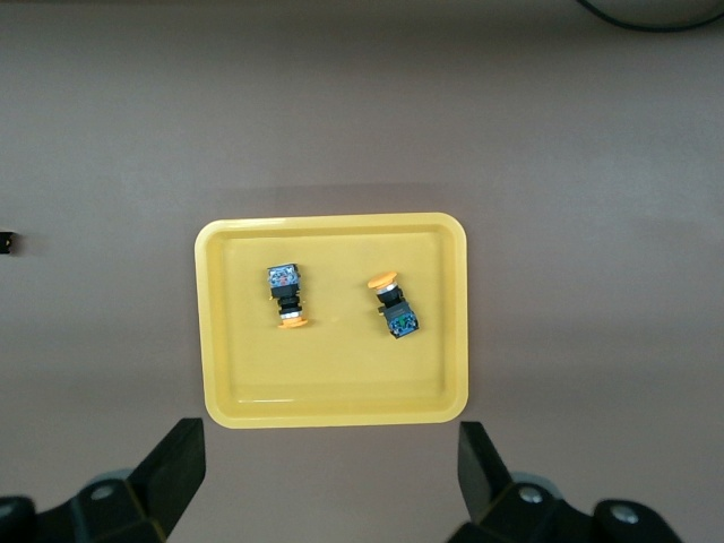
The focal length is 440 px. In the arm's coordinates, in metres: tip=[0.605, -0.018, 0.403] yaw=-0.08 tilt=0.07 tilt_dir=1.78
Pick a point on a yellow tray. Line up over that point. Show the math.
Yellow tray: pixel (338, 375)
Spot straight below the gripper: (359, 303)
Error right in the picture ≈ -0.030 m
Error up in the picture ≈ -0.095 m
Picture right, in the arm's axes = (cos(yaw), sin(yaw)) = (cos(-0.08), sin(-0.08)) = (0.997, -0.080)
Picture up, in the arm's axes = (-sin(yaw), cos(yaw)) = (0.080, 0.997)
Move = error right × picture right + error up × picture up = -0.030 × (0.997, -0.080) + (-0.095) × (0.080, 0.997) = (-0.038, -0.092) m
Goal = tip + move = (0.605, -0.018) + (-0.038, -0.092) = (0.567, -0.110) m
Distance to move = √((-0.038)² + (-0.092)²) = 0.100 m
Lined up before moving (within 0.02 m)? 0.100 ≥ 0.02, so no
